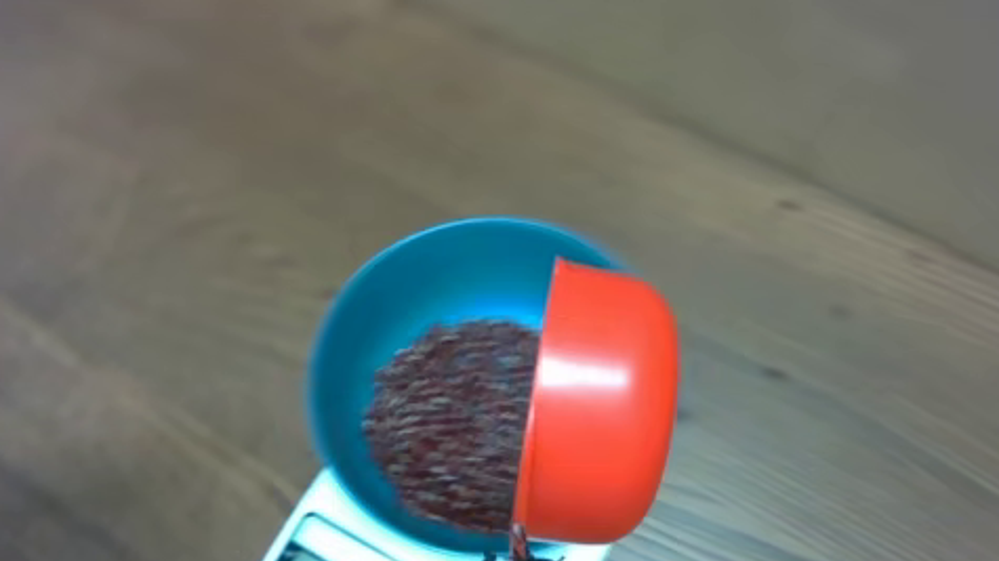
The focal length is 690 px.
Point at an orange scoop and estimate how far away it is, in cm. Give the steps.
Pixel: (606, 377)
Endpoints: (581, 541), (624, 273)
Apparent span = √((624 − 581)² + (541 − 273)²) = 271 px
Real span ≈ 5.5 cm
Distance = focal length × real span ÷ apparent span = 690 × 5.5 ÷ 271 = 14.0 cm
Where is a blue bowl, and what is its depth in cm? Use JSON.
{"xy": [465, 272], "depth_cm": 36.8}
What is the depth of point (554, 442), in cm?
12.6
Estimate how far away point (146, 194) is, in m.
0.47
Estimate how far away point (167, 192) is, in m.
0.47
